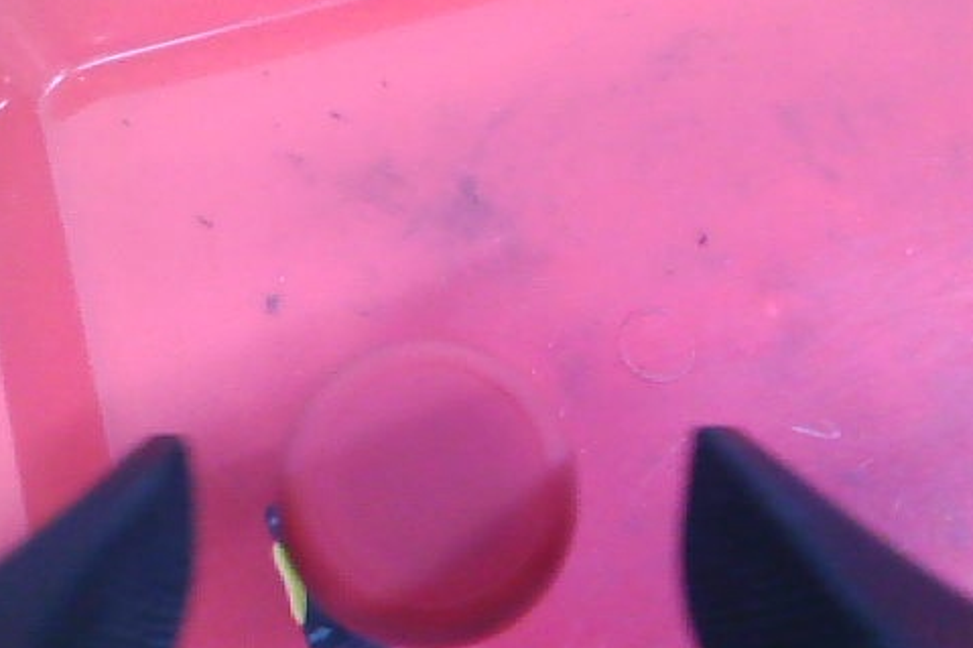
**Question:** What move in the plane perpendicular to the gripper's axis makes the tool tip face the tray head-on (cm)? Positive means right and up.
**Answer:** 6.3, 1.3

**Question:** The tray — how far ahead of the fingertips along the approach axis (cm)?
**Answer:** 14.0

